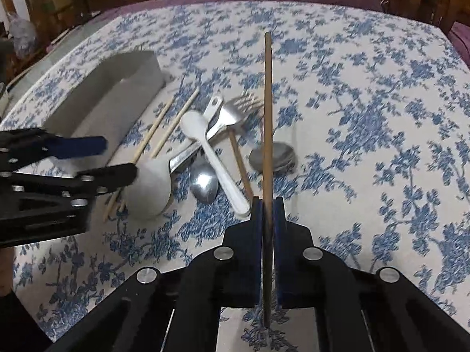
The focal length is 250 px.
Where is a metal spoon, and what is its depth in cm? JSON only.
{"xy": [203, 178], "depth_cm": 23.7}
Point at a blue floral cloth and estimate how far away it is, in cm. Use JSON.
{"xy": [405, 177], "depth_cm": 22.2}
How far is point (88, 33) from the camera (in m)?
0.667
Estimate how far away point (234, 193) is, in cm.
22.0
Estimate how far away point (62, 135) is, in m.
0.278
